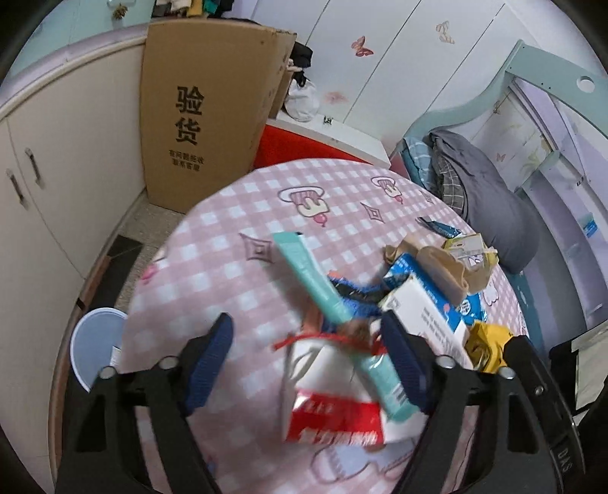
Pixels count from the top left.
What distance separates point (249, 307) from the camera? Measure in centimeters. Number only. 14.4
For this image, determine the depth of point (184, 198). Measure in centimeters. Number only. 89.2
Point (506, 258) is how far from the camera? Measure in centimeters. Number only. 93.8
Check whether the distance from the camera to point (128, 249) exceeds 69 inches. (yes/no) No
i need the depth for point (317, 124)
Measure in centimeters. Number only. 108.2
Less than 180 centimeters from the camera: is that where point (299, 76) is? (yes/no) Yes
